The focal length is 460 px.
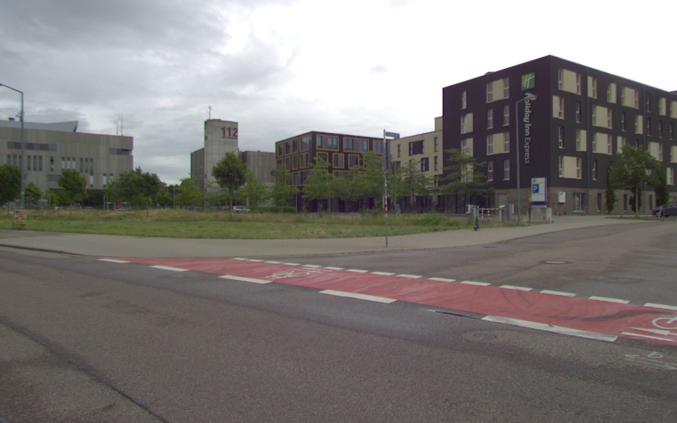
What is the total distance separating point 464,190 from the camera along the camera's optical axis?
45.9 meters

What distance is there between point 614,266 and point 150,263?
37.0 feet

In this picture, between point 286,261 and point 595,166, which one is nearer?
point 286,261

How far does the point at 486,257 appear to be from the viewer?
1158 cm

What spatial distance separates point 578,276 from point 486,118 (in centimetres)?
4771

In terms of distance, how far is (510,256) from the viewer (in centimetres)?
1181

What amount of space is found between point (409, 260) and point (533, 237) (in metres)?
10.5

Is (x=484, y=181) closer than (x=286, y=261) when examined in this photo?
No

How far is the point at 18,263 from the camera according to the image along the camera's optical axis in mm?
12961

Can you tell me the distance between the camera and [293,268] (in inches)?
413

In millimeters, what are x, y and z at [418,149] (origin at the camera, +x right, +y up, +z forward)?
(13744, 10352, 77458)

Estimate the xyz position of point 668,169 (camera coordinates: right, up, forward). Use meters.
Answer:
(44.52, 5.47, 59.53)

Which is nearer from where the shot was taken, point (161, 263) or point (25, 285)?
point (25, 285)

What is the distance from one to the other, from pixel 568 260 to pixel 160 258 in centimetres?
1104

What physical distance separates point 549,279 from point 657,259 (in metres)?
5.28

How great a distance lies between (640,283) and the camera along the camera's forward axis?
741 centimetres

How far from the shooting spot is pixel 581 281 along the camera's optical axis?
757 centimetres

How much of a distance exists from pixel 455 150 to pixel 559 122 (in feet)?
36.2

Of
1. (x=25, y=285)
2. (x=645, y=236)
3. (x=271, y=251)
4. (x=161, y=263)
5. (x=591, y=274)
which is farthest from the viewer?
(x=645, y=236)

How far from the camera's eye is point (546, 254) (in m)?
12.2

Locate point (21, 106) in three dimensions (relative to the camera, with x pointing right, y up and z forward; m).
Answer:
(-19.48, 6.30, 28.89)

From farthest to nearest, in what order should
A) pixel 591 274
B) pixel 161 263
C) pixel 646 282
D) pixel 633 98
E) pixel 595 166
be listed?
pixel 633 98, pixel 595 166, pixel 161 263, pixel 591 274, pixel 646 282

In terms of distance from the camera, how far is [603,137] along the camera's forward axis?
51.0 m
